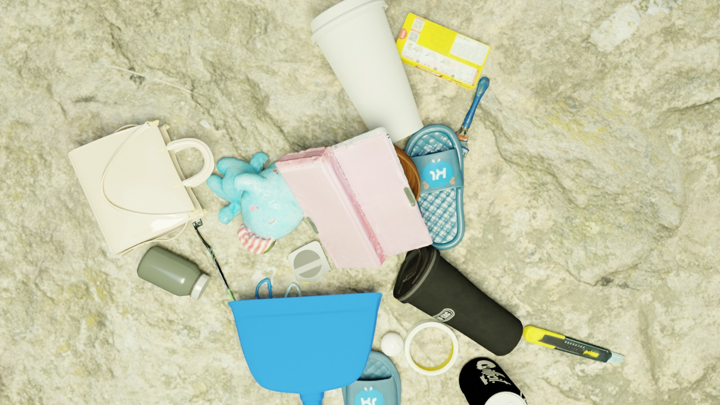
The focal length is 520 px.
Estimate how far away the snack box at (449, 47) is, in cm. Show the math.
Opposite edges: (398, 34), (482, 69)
Actual size across the line of sight ≈ 15.3 cm
Apparent size = √((482 − 398)² + (69 − 34)²) = 91 px
Depth = focal length × actual size ÷ apparent size = 520 × 15.3 ÷ 91 = 87.4 cm
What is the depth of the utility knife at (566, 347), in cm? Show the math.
Opposite edges: (523, 331), (622, 359)
Actual size across the line of sight ≈ 18.2 cm
Apparent size = √((622 − 523)² + (359 − 331)²) = 103 px
Depth = focal length × actual size ÷ apparent size = 520 × 18.2 ÷ 103 = 91.9 cm
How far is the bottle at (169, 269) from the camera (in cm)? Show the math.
Opposite edges: (142, 257), (205, 288)
Actual size across the line of sight ≈ 11.8 cm
Apparent size = √((205 − 142)² + (288 − 257)²) = 70 px
Depth = focal length × actual size ÷ apparent size = 520 × 11.8 ÷ 70 = 87.7 cm
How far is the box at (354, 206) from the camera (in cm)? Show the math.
Opposite edges: (331, 146), (379, 267)
Actual size across the line of sight ≈ 19.9 cm
Apparent size = √((379 − 331)² + (267 − 146)²) = 130 px
Depth = focal length × actual size ÷ apparent size = 520 × 19.9 ÷ 130 = 79.6 cm
